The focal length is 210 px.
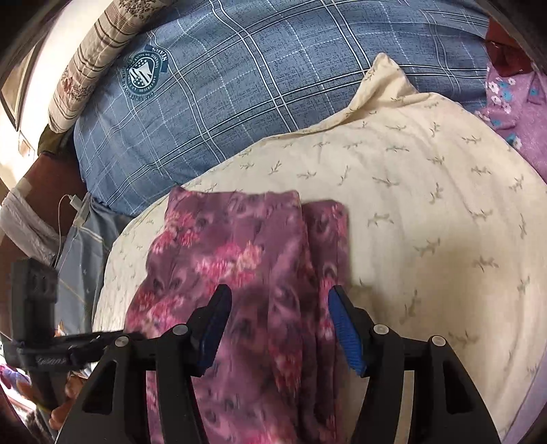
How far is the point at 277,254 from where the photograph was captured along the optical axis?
152 millimetres

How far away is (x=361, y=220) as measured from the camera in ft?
0.570

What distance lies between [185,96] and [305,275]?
40.6cm

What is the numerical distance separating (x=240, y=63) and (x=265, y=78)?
0.059 metres

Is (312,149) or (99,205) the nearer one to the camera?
(312,149)

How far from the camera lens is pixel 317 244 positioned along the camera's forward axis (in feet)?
0.529

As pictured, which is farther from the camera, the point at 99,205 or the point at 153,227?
the point at 99,205

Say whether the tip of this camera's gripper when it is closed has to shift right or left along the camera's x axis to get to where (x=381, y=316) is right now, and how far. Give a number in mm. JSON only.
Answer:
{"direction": "right", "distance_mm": 71}

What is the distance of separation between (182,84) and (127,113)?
0.184 m

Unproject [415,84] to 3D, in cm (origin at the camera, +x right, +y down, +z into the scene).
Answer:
(21.4, -23.1, 20.8)

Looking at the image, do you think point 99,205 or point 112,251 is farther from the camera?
point 99,205

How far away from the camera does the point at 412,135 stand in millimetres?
192

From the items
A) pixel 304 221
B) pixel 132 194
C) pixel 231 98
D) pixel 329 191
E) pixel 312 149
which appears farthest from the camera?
pixel 132 194

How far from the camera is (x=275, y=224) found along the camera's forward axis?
0.169 meters

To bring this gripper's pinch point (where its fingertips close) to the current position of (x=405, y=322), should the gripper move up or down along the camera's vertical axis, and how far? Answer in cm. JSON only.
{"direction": "down", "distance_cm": 2.3}

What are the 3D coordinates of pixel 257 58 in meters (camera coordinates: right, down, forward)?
(-0.032, -0.297, 0.263)

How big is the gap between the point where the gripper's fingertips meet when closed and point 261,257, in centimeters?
3.9

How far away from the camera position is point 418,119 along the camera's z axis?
19.4 cm

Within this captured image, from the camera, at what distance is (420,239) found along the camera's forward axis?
0.138 metres

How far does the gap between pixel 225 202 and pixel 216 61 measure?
0.294 metres

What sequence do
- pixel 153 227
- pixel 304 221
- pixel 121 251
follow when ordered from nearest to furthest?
1. pixel 304 221
2. pixel 153 227
3. pixel 121 251

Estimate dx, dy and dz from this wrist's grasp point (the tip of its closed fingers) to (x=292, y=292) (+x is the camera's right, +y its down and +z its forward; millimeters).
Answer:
(9, 1, 0)

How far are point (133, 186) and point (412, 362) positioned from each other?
0.635m

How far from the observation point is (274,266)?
0.148m

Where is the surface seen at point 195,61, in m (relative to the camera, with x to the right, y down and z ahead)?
(-0.156, -0.327, 0.275)

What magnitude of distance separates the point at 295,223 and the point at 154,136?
1.387ft

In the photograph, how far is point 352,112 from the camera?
0.851 feet
